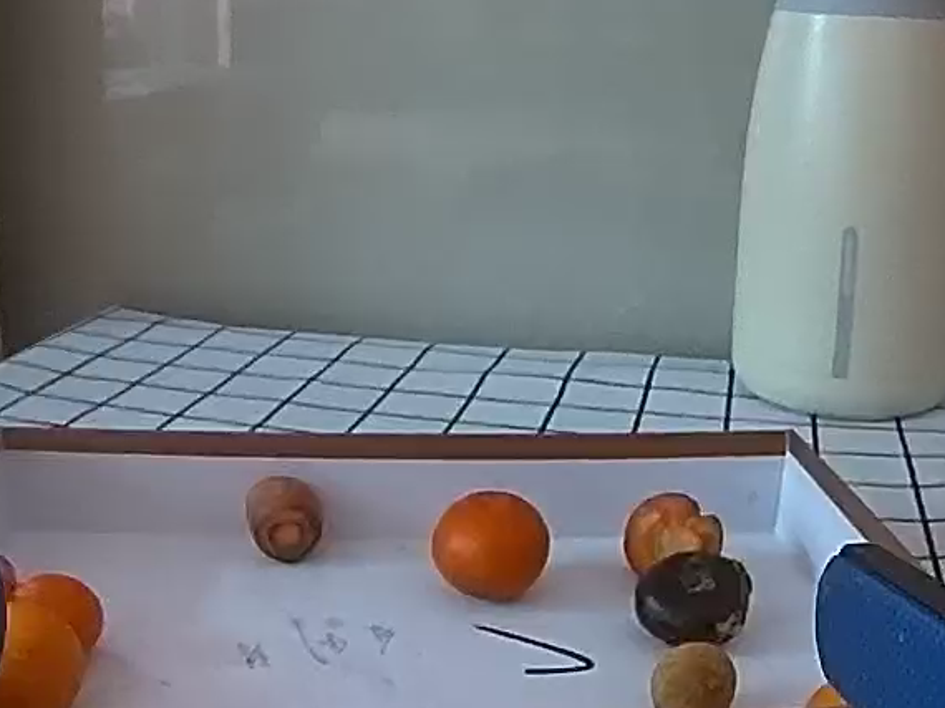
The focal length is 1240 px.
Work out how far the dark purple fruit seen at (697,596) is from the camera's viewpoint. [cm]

It's about 40.7 cm away.

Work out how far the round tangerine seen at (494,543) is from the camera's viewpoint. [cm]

It's about 43.7 cm away.

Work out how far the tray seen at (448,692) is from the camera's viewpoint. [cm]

It's about 38.5 cm away.

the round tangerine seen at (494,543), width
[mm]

It's about 42 mm across.

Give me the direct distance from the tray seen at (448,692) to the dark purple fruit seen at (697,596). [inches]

Estimated: 3.6 in.

